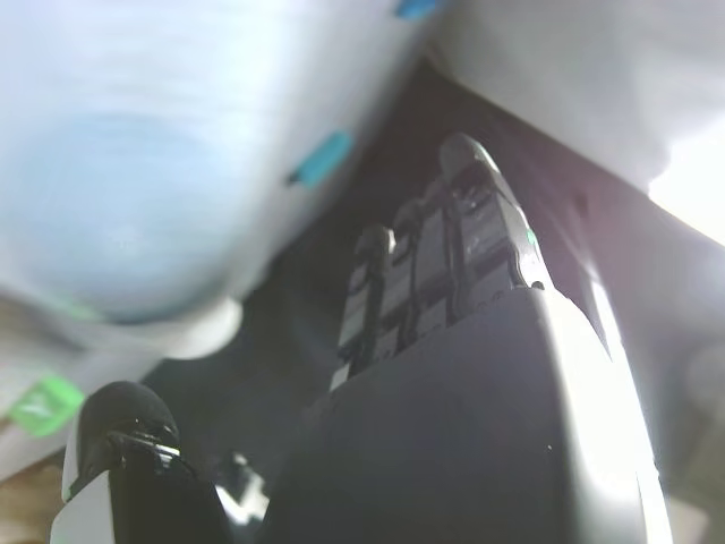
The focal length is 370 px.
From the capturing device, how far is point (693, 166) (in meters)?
0.378

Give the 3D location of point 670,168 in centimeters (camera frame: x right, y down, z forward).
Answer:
(30.1, -13.0, 39.4)

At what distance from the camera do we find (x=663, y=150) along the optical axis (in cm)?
38.1

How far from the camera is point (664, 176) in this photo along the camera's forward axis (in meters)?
0.406

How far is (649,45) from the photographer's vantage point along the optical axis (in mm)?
309

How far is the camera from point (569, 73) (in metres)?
0.364

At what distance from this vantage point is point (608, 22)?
311 millimetres

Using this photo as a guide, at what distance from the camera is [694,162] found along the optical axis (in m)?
0.375

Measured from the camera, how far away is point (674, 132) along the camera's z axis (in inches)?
14.14

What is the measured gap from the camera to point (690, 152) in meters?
0.369
